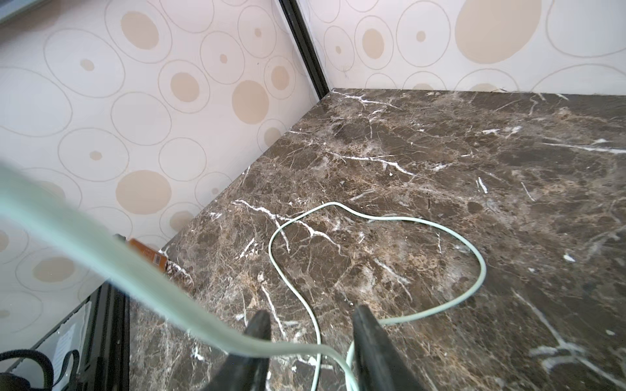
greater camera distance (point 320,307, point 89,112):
Point 89,112.
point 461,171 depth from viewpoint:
0.31 m.
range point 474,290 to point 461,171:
0.16 m.
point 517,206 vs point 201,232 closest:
Point 517,206.
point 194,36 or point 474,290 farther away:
Point 194,36.
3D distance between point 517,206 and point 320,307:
0.25 m.
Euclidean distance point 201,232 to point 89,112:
0.30 m.
